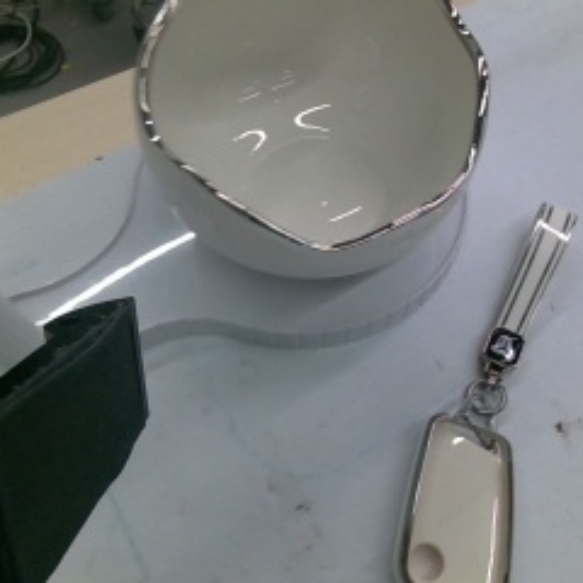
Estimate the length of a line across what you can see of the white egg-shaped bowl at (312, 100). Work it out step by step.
Actual size ≈ 12.3 cm
Edge pixels: (142, 138), (482, 138)
Size in pixels = 482 - 142 = 340 px
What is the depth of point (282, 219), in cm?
25.6
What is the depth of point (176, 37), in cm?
18.7
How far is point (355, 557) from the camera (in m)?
0.200
